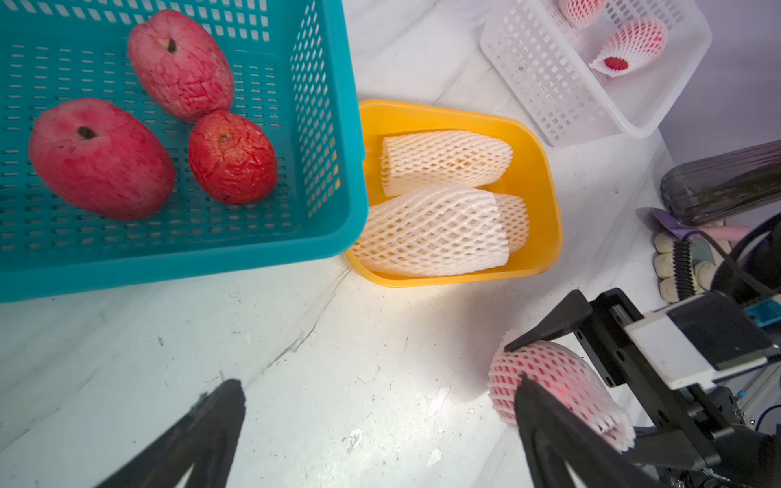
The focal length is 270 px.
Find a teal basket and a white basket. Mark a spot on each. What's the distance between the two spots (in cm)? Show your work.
Teal basket: pixel (66, 249), depth ≈ 21.3 cm
White basket: pixel (584, 105), depth ≈ 32.3 cm
Gap in the image plane ≈ 50.8 cm
Depth gap = 32.3 - 21.3 = 11.0 cm
Distance = sqrt(gap in the image plane^2 + depth gap^2) = sqrt(50.8^2 + 11.0^2) = 52.0 cm
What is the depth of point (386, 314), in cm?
28.4
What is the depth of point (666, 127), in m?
0.534
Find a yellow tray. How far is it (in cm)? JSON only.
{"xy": [386, 117], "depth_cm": 27.2}
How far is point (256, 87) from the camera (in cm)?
28.7
